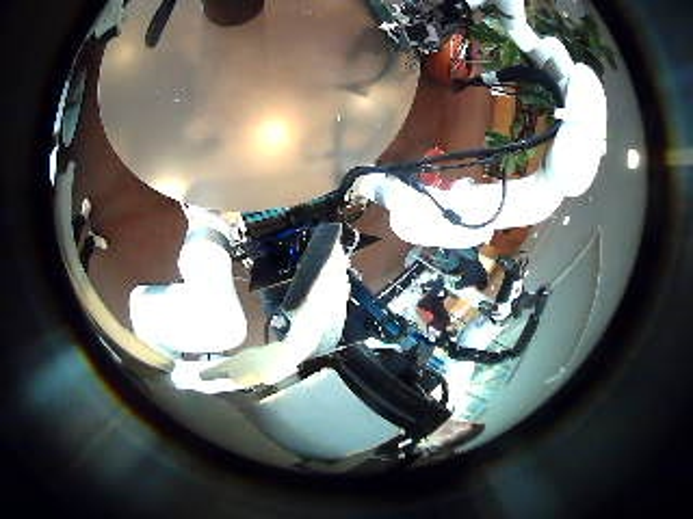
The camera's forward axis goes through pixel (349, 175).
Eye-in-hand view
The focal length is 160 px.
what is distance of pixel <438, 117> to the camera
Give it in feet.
6.6 ft
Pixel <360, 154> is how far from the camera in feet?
1.5 ft
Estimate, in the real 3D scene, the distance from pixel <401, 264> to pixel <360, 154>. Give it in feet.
10.2 ft
